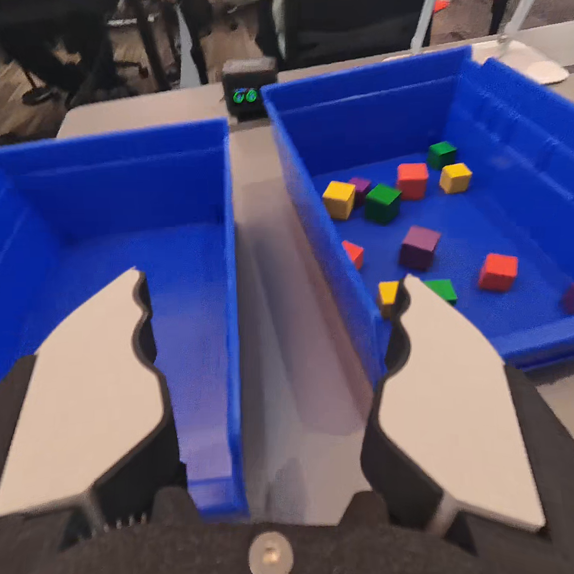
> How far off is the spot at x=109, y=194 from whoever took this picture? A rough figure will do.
14 inches
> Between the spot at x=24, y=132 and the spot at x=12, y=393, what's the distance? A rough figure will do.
114 inches
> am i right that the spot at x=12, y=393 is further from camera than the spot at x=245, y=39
no
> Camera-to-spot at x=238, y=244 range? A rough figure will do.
15 inches
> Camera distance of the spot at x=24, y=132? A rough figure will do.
90 inches
